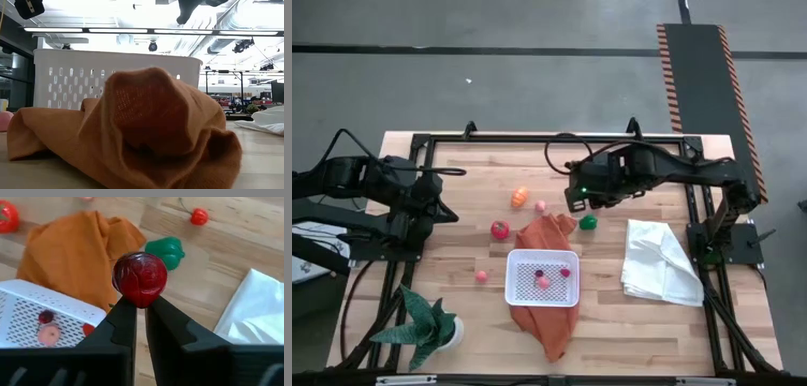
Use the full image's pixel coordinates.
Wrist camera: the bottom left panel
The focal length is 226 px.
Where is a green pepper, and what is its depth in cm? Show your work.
Position in the image: (168, 250)
Edges: (155, 240), (180, 260)
Apparent size = sqrt((180 - 155)^2 + (260 - 240)^2) = 32 px
Physical size: about 4.5 cm
Depth = focal length * physical size / apparent size = 226 * 4.5 / 32 = 31.8 cm
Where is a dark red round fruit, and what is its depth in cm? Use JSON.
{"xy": [139, 277], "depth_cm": 9.2}
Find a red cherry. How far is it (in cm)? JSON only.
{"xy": [199, 217], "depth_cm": 32.7}
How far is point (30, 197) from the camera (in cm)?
38.3
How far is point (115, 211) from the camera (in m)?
0.36
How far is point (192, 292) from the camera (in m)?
0.35
